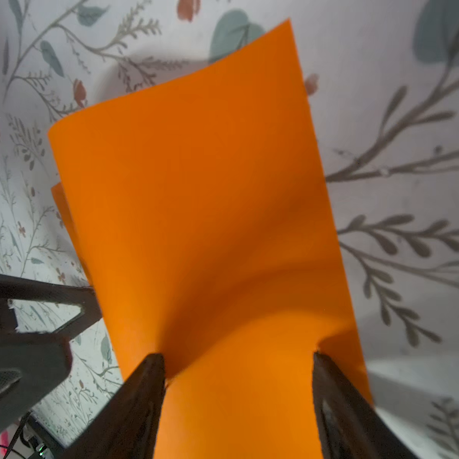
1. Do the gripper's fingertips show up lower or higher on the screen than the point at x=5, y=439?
Higher
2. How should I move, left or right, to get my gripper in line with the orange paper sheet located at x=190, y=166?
Left
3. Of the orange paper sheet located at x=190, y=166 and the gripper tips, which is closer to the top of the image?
The orange paper sheet located at x=190, y=166
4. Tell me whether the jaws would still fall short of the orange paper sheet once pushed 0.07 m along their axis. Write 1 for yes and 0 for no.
0
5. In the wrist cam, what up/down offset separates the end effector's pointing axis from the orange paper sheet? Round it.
0.06 m up
